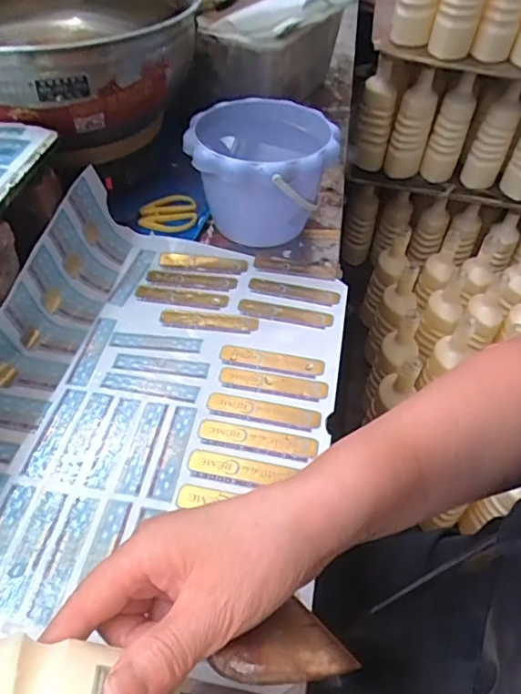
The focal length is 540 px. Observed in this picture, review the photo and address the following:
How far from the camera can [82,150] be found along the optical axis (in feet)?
1.812

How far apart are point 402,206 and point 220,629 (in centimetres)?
126.1

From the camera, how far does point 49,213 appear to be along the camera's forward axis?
478 mm

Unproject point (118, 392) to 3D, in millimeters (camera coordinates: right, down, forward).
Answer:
(-118, 38, 452)

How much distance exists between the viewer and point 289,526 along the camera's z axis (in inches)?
9.63

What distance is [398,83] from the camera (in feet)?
3.659

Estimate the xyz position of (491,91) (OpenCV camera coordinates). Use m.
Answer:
(0.487, -0.539, 1.142)

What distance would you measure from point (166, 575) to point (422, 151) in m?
1.222

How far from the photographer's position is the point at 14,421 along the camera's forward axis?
0.428 m

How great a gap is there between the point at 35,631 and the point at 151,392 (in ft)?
0.621

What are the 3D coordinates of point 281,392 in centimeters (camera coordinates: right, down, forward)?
(1.8, 3.9, 46.0)

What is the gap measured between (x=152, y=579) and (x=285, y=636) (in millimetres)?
65

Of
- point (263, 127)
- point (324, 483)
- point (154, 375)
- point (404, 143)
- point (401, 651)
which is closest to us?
point (324, 483)

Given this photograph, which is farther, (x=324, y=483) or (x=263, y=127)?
(x=263, y=127)

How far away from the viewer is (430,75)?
1.069m

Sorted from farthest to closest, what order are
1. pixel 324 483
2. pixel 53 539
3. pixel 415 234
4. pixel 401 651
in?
pixel 415 234 > pixel 53 539 > pixel 401 651 > pixel 324 483

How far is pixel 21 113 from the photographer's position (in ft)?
1.577

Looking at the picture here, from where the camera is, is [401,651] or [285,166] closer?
[401,651]

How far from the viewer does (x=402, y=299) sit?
3.528 feet

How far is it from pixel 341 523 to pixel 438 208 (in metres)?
1.218

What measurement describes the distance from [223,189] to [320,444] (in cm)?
26.9

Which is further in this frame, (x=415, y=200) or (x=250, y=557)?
(x=415, y=200)

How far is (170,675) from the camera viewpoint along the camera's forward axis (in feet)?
0.704
